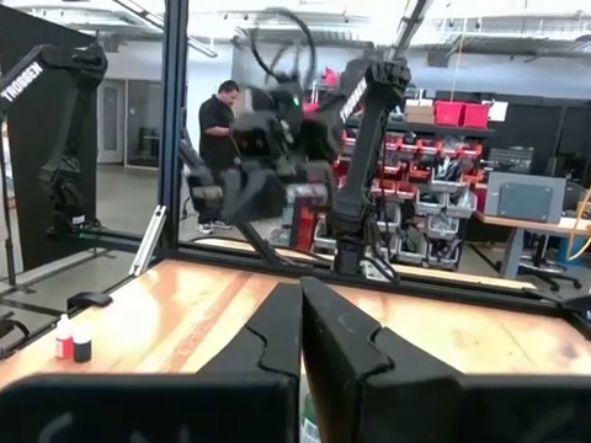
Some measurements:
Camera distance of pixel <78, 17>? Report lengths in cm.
Roughly 427 cm.
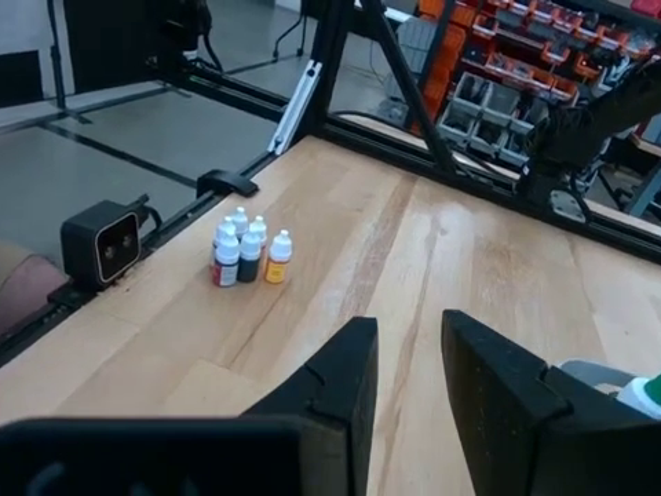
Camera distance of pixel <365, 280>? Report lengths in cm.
Roughly 43 cm.
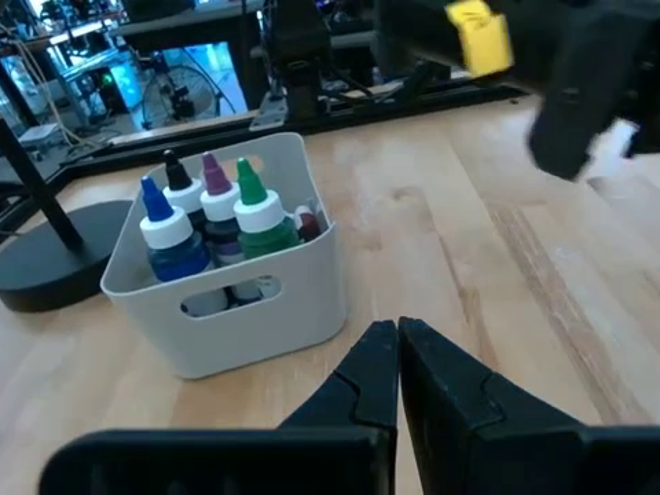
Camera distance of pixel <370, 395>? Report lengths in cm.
Roughly 7 cm.
